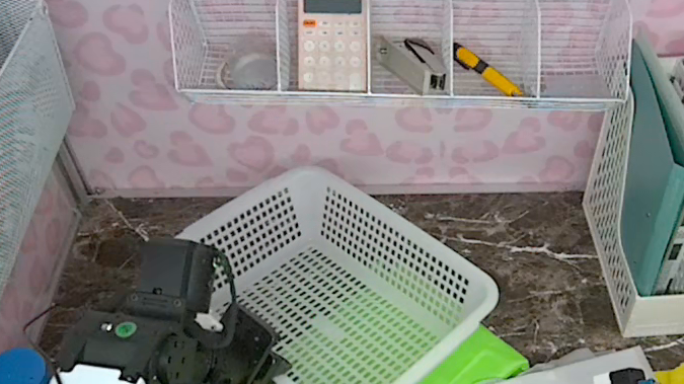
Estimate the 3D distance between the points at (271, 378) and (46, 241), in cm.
64.9
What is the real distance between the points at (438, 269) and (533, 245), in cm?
28.9
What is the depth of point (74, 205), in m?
1.256
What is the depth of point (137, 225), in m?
1.199
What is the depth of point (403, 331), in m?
0.946
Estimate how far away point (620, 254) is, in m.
1.039
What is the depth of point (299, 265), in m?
1.030
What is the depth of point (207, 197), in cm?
123.8
